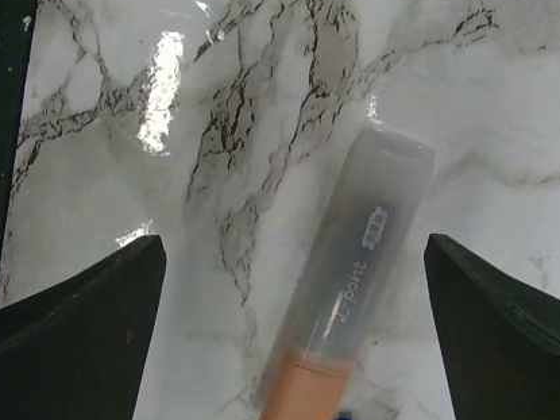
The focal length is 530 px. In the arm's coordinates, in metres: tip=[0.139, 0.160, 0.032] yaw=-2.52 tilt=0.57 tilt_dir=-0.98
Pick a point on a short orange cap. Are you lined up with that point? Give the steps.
Short orange cap: pixel (302, 404)
Where the gripper would land: (293, 216)
Error right in the image ≈ 0.002 m
Error up in the image ≈ -0.058 m
Image right, in the arm's axes = (cos(yaw), sin(yaw)) = (cos(-2.52), sin(-2.52)) = (-0.813, -0.582)
Image up, in the arm's axes = (-sin(yaw), cos(yaw)) = (0.582, -0.813)
Move = error right * image right + error up * image up = 0.002 * (-0.813, -0.582) + (-0.058) * (0.582, -0.813) = (-0.035, 0.046) m
New position = tip + move = (0.139, 0.160) + (-0.035, 0.046) = (0.104, 0.206) m
Length of the move = sqrt((-0.035)^2 + 0.046^2) = 0.058 m
Lined up (within 0.02 m)? 0.058 >= 0.02, so no
